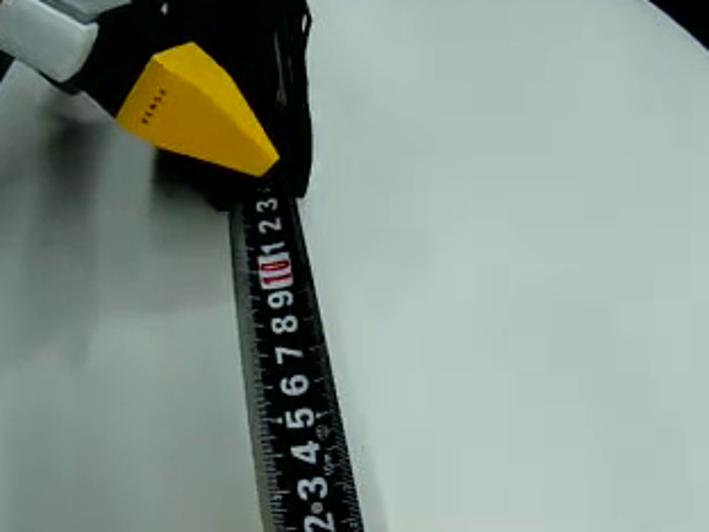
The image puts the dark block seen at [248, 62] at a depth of 0.155 m.
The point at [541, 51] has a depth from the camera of 0.258 m.
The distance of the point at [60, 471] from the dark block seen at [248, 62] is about 0.155 m.
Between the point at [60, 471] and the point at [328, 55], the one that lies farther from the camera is the point at [328, 55].
